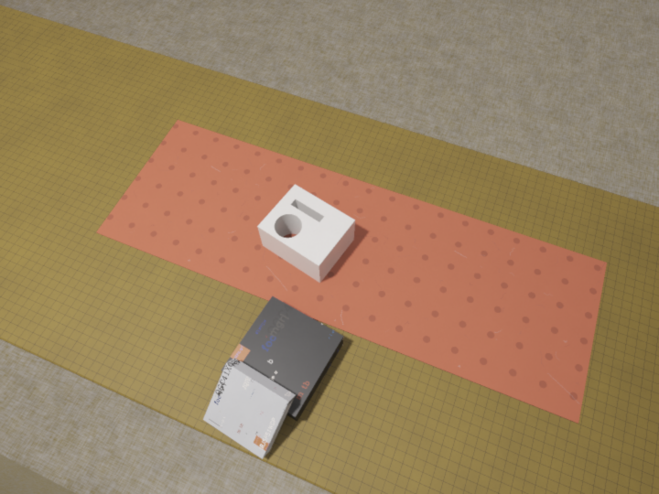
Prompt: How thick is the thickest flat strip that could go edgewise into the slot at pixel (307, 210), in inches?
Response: 0.4

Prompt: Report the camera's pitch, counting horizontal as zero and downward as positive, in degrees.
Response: 62

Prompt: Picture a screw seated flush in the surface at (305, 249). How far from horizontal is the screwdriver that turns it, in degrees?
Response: 89

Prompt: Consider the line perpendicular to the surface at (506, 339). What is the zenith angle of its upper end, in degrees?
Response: 0

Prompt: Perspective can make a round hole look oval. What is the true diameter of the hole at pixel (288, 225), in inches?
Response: 1.4

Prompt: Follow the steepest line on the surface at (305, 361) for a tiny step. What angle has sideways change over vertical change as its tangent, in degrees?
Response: 90

